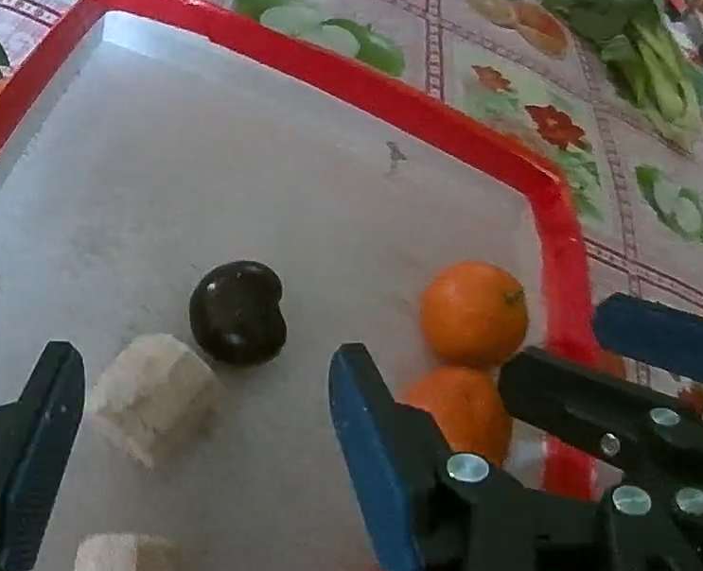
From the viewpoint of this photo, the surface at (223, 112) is 19.8 cm away.
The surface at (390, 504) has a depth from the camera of 8.3 cm.
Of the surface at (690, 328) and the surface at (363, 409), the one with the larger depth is the surface at (690, 328).
